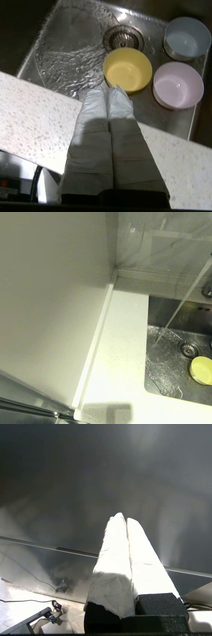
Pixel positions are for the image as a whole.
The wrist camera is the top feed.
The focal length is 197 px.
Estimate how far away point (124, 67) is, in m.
0.517
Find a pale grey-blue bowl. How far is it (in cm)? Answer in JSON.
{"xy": [187, 38], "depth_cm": 53.4}
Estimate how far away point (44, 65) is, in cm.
53.1
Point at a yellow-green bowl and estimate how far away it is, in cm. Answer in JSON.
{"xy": [127, 68], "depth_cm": 51.6}
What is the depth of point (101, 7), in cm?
58.5
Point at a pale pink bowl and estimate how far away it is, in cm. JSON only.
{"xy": [177, 84], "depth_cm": 50.3}
